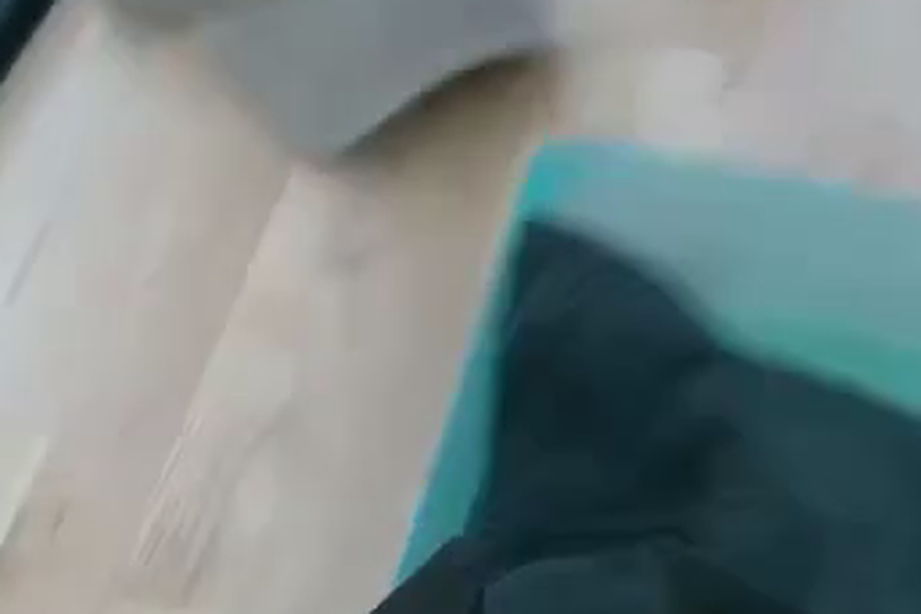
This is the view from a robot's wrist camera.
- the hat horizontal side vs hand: left
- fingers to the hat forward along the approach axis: 30.4 cm
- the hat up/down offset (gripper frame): 8.9 cm up
